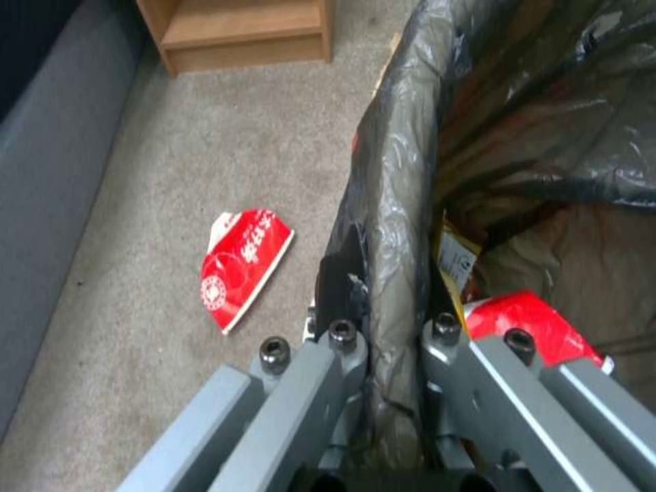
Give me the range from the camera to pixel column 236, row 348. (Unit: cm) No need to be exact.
52 cm.
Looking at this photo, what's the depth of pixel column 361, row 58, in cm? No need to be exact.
76 cm.
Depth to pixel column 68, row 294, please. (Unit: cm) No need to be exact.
59 cm.
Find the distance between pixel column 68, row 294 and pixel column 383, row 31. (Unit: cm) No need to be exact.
77 cm.
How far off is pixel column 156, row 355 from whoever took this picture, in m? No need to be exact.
0.53 m.
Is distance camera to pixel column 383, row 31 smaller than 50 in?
Yes.
